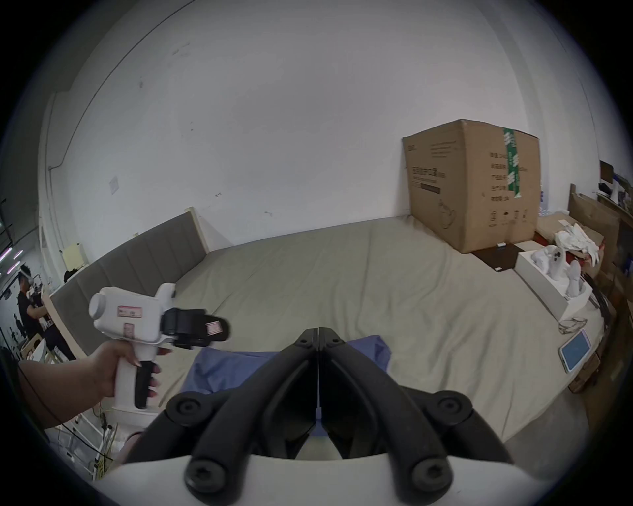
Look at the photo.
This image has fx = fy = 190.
Question: What is the distance between the camera and the point at (161, 190)?
Answer: 115.4 cm

Question: Estimate how far from the lens the point at (411, 106) is.
Answer: 81.0 cm

Question: Please identify which of the point at (356, 209) and the point at (411, 257) is nearest the camera.
Answer: the point at (411, 257)

Question: Is the point at (308, 308) in excess of 100 cm from the lens?
Answer: nope

Question: What's the distance to the point at (217, 148) from the camera position?
Answer: 101.4 cm

Question: Quick one: depth of the point at (194, 267)?
Answer: 112.6 cm

